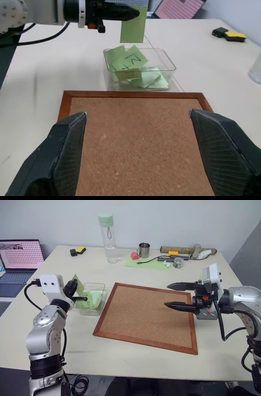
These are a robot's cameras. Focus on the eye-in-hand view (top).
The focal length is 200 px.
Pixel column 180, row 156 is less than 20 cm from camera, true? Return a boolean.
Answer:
False
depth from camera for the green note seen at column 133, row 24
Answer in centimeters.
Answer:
Estimated at 37.6 cm.
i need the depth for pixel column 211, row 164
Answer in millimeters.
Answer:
Around 84 mm.
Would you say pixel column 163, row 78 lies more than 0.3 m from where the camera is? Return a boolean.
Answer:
True
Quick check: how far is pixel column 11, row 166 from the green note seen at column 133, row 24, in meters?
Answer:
It comes to 0.312 m.
